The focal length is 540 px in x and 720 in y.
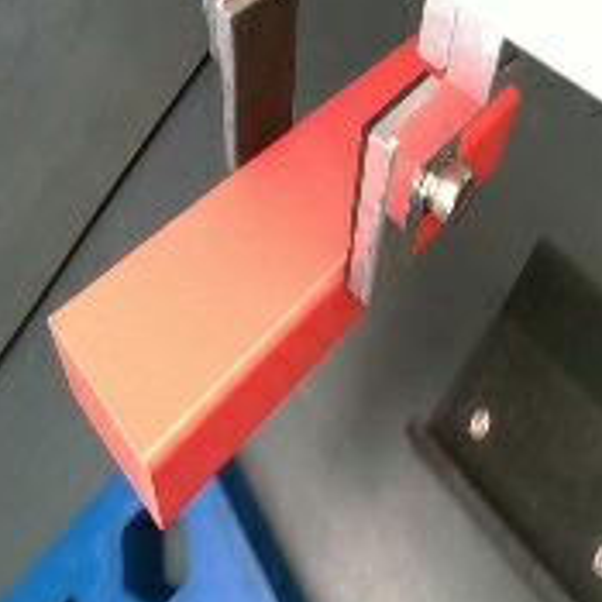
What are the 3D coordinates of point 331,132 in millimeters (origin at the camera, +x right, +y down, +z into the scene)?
(10, -41, 175)

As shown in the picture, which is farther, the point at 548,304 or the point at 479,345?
the point at 479,345

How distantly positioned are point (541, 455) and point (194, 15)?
31.4 centimetres

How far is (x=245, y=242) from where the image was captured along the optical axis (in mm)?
149

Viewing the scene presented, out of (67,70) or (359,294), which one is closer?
(359,294)

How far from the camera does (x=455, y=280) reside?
0.326 m

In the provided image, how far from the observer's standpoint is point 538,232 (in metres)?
0.320

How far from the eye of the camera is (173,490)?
0.128 m

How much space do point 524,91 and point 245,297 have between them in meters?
0.270

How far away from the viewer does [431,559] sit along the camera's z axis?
0.298 metres

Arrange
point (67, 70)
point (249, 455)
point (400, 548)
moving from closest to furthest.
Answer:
point (400, 548), point (249, 455), point (67, 70)

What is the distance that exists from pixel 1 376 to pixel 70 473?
86 mm

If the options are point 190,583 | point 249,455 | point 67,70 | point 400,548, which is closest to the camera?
point 190,583

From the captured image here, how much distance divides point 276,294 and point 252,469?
209mm

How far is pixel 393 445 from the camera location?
315 millimetres

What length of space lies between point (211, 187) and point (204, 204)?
233 mm

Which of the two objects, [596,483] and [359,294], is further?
[596,483]

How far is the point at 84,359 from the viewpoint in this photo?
127 millimetres

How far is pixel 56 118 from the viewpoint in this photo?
0.368 meters

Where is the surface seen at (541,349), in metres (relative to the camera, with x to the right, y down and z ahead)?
(0.131, 0.020, 0.299)

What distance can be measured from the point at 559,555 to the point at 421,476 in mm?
74

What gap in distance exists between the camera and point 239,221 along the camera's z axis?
0.500ft

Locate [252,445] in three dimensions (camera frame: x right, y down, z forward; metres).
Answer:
(-0.030, 0.068, 0.335)
